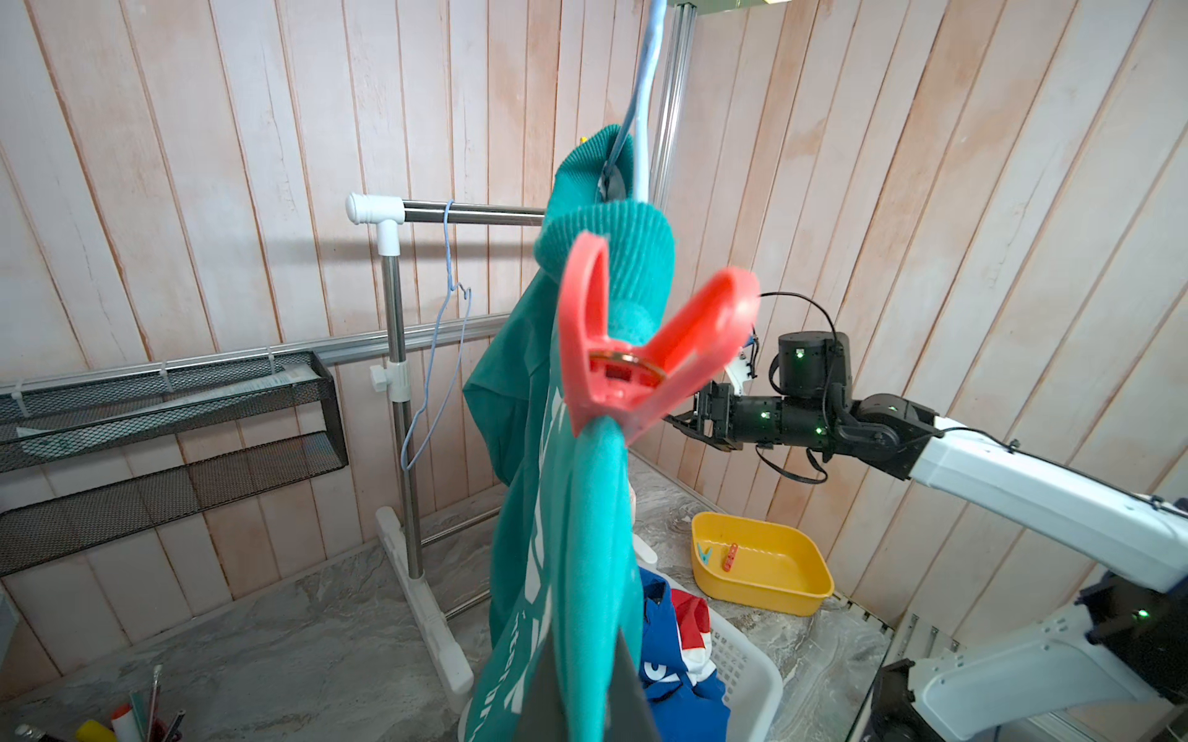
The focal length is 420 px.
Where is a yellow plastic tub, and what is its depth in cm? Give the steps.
Location: (777, 550)
Opposite edges: (753, 606), (769, 522)
Size in pixels = sqrt((769 - 753)^2 + (606 - 522)^2) = 86 px
True size ≈ 17.0 cm
Distance from the camera = focal length * true size / size in pixels = 420 * 17.0 / 86 = 83.0 cm
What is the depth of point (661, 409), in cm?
8.5
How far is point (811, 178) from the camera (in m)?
0.76
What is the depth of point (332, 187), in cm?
58.4
